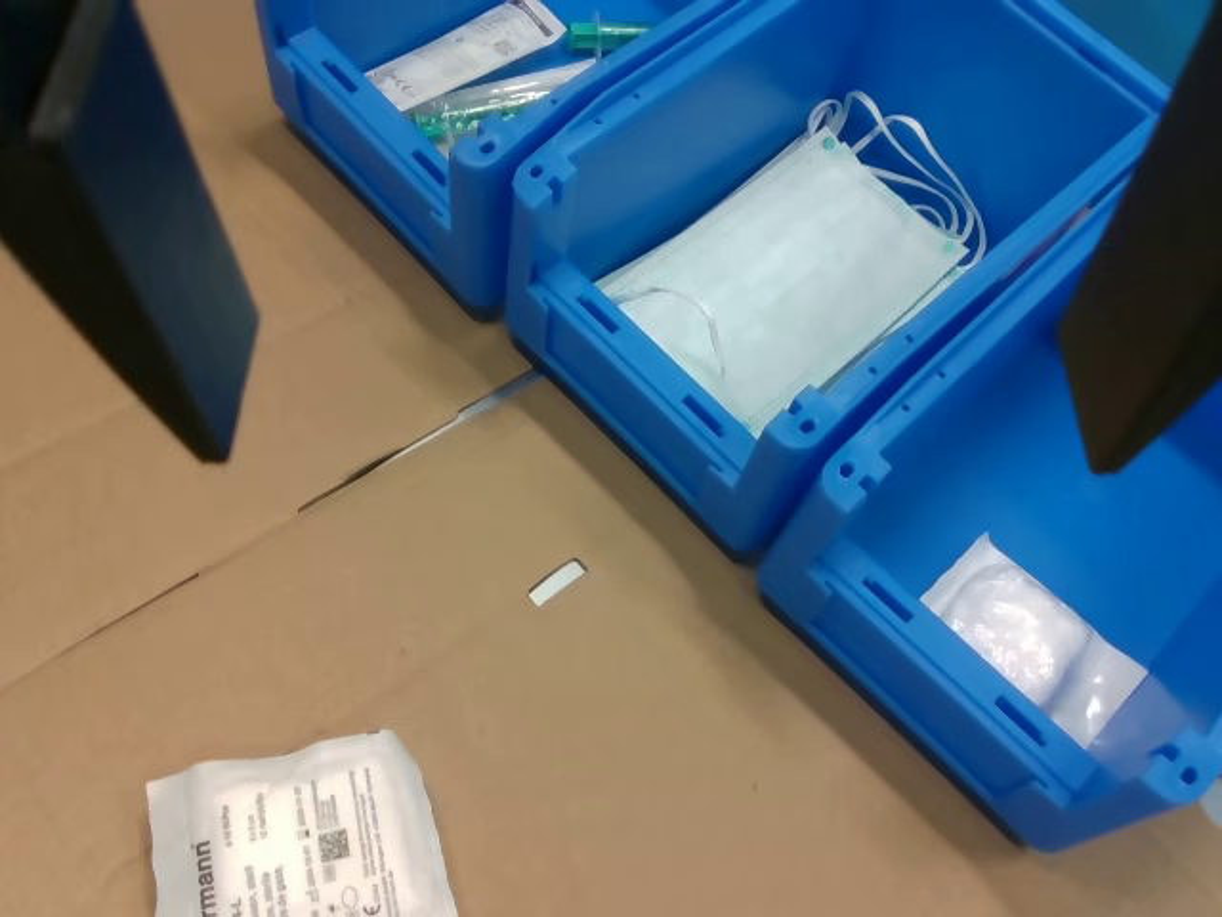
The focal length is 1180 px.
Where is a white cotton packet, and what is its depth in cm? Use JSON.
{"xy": [316, 831], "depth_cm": 35.7}
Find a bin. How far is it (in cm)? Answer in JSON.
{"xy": [1041, 115], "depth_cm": 52.0}
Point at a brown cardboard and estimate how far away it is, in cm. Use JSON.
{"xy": [634, 746], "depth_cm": 43.1}
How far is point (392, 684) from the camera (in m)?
0.42
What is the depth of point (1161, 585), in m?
0.51
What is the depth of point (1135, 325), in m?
0.11
